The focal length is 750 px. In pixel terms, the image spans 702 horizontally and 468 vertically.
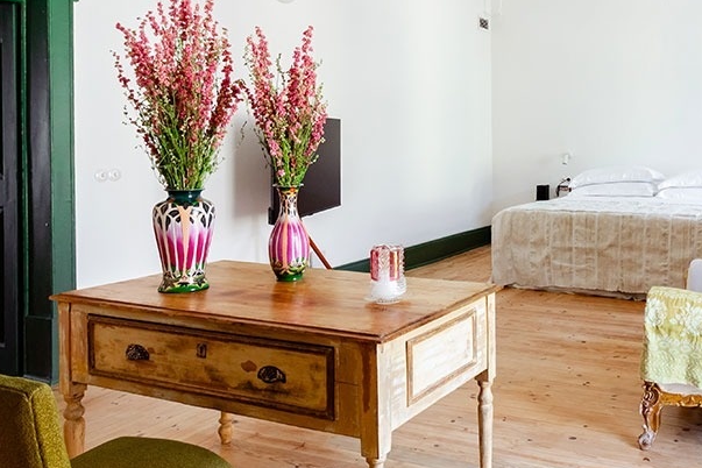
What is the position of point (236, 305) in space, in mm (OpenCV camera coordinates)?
(-298, 191, 2087)

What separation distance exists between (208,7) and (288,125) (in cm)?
39

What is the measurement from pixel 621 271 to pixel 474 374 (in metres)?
3.76

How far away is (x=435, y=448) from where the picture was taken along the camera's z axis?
299 cm

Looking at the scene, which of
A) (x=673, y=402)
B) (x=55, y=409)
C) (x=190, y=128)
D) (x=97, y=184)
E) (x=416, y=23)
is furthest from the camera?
(x=416, y=23)

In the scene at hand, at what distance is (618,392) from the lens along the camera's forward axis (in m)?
3.52

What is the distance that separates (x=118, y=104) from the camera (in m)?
4.36

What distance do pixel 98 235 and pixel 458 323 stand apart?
2742 millimetres

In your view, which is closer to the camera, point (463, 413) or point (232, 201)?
point (463, 413)

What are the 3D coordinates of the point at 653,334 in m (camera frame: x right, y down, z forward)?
(1.16, 0.39, 2.77)

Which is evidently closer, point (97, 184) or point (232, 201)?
point (97, 184)

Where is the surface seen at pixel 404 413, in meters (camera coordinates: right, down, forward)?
(0.14, 0.45, 1.88)

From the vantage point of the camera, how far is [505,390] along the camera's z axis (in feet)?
12.0

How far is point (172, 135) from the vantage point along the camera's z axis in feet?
7.06

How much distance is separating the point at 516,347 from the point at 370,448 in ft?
9.18

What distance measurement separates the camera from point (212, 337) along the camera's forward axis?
202cm

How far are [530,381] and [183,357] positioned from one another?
221 centimetres

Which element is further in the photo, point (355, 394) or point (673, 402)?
point (673, 402)

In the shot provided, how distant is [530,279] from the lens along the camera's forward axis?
605 centimetres

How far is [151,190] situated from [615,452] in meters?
2.99

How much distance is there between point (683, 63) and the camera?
7.42 meters

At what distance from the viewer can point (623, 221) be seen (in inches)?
220

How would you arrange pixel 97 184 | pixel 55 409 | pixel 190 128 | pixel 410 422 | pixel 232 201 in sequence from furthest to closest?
pixel 232 201, pixel 97 184, pixel 410 422, pixel 190 128, pixel 55 409
